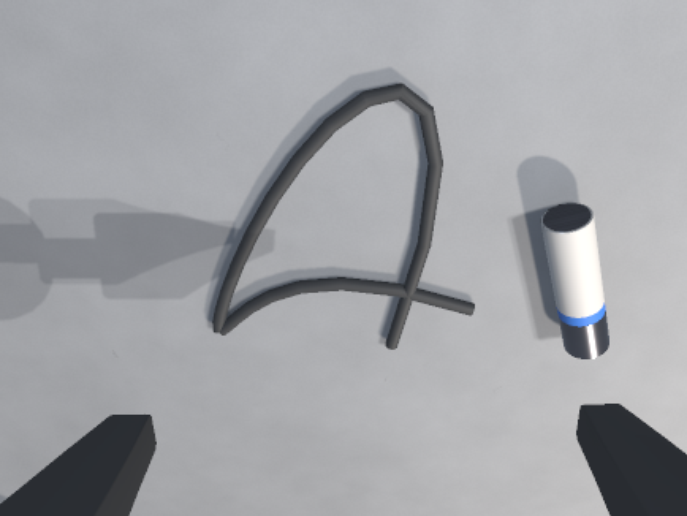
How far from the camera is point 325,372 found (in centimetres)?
29.1

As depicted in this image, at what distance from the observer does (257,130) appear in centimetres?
22.0

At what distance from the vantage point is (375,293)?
0.832ft

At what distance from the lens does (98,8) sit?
0.199 metres

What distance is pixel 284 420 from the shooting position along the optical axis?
314 mm

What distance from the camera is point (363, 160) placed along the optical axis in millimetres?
224

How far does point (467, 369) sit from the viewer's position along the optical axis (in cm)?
28.4

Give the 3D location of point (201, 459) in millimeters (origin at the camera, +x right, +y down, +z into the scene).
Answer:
(-74, 106, 338)

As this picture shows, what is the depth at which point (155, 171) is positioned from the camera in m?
0.233

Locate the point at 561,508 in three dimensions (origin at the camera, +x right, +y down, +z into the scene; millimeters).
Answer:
(121, 140, 346)
